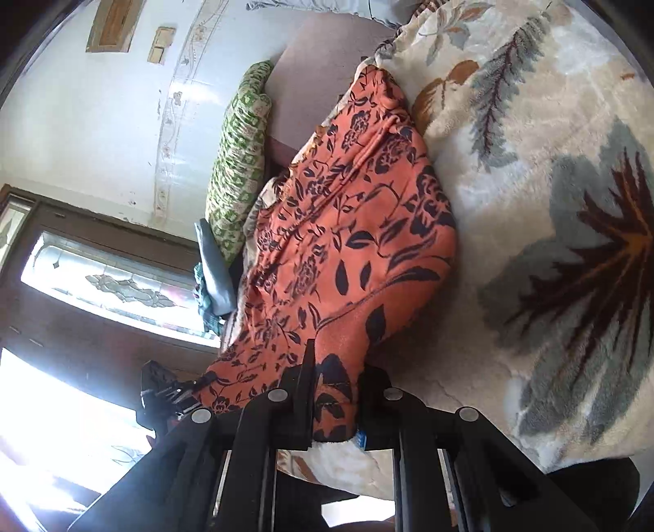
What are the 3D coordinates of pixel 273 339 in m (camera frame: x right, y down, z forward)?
(-0.081, 0.083, 0.337)

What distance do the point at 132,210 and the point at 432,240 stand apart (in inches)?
64.88

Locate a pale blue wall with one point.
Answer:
(82, 122)

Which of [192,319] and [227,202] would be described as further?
[192,319]

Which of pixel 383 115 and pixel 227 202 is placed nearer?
pixel 383 115

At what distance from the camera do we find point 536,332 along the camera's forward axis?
9.3 cm

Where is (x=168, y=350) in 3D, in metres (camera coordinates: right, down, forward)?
(-0.798, 0.347, 1.009)

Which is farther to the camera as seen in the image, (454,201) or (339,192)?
(339,192)

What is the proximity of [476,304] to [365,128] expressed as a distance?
0.27m

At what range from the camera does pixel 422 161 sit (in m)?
0.18

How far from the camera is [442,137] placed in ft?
0.59

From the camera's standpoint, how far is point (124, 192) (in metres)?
1.02

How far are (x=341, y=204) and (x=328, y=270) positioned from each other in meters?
0.10

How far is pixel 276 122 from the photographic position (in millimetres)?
583

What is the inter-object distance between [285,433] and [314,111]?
67.4 cm

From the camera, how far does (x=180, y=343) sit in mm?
1056

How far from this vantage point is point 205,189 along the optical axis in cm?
110.8

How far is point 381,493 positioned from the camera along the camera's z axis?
141mm
